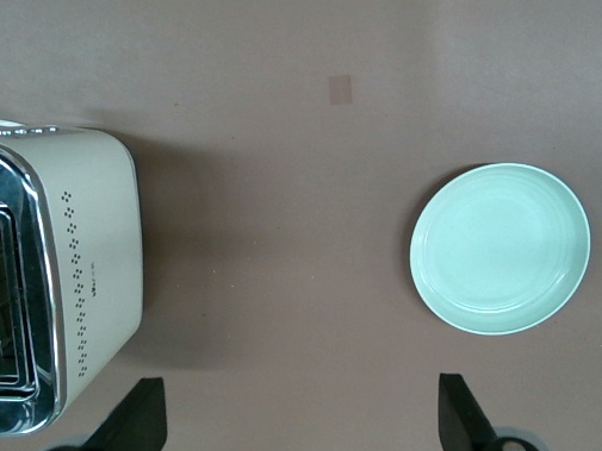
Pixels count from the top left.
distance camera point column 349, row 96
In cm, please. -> I'd estimate 48.8 cm.
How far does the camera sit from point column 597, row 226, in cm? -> Somewhere near 50.2 cm.
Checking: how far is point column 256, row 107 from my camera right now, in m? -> Maybe 0.498 m.
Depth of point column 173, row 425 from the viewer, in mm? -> That's 608 mm.
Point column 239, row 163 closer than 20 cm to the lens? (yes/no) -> No.
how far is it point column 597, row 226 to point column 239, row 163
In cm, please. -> My estimate is 41.3 cm.
